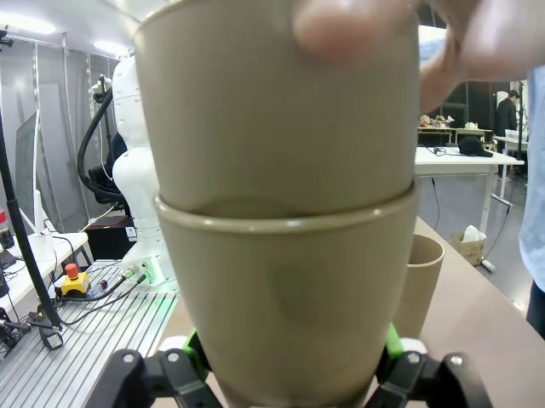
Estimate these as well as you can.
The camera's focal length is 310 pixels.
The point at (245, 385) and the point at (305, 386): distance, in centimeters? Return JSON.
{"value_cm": 1.9}
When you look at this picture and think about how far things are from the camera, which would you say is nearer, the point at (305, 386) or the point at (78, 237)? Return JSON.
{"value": "point at (305, 386)"}
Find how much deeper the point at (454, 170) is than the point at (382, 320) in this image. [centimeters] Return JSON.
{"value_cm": 163.8}
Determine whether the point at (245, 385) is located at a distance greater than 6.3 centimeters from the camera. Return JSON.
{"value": true}
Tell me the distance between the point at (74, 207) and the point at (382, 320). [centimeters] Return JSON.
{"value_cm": 482.4}
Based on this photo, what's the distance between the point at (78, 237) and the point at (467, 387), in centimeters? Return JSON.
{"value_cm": 122.2}
